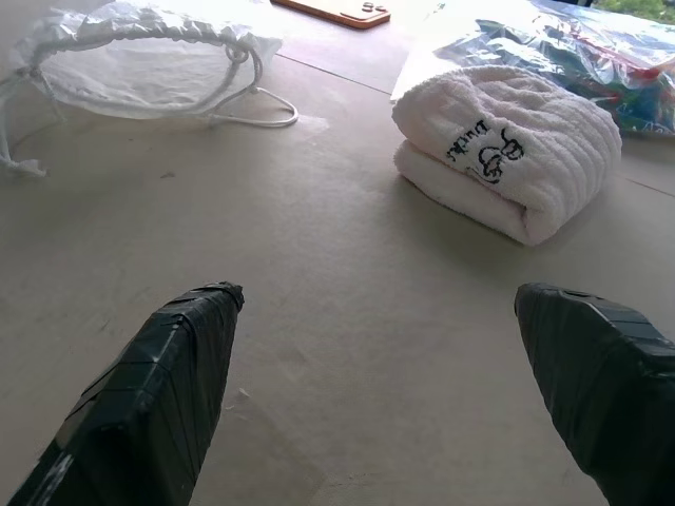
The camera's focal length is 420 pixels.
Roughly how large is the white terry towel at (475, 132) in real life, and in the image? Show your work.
Physical span ≈ 12.8 cm
Opposite edges: (402, 97), (596, 192)
Span in pixels = √((596 − 402)² + (192 − 97)²) = 216 px
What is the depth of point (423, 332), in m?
0.18
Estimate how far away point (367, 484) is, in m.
0.14
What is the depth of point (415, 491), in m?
0.14
